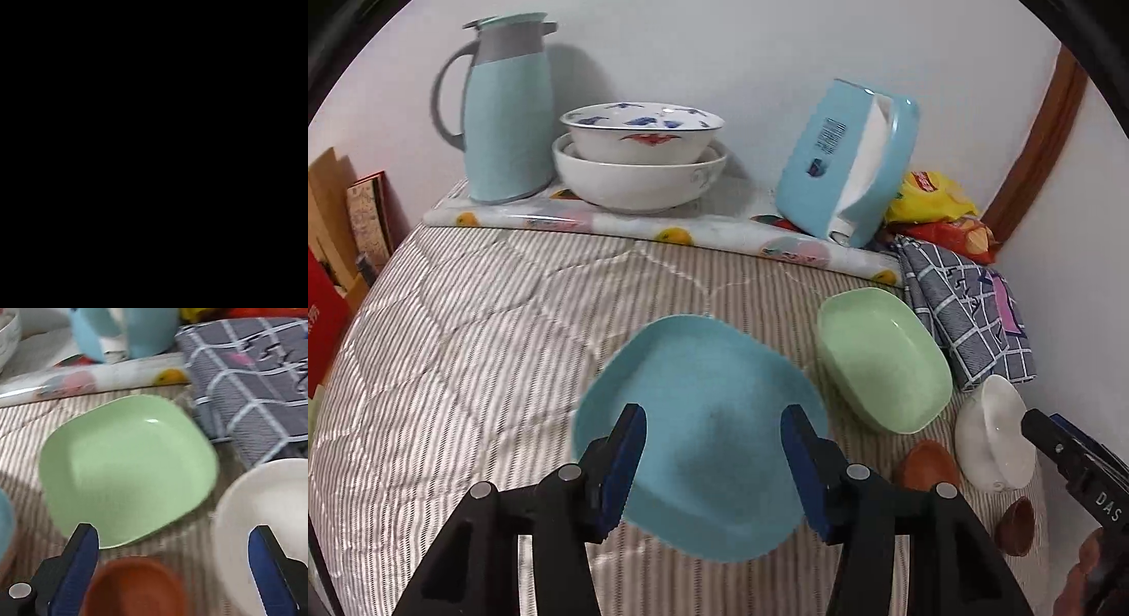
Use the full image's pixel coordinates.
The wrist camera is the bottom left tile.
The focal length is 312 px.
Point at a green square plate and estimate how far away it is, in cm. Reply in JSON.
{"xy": [127, 465], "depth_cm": 28.5}
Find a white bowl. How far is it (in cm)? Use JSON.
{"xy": [304, 537], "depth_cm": 20.8}
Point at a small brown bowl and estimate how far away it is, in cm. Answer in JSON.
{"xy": [135, 605], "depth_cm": 20.0}
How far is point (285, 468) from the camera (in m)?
0.206
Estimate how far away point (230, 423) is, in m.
0.245
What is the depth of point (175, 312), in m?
0.359
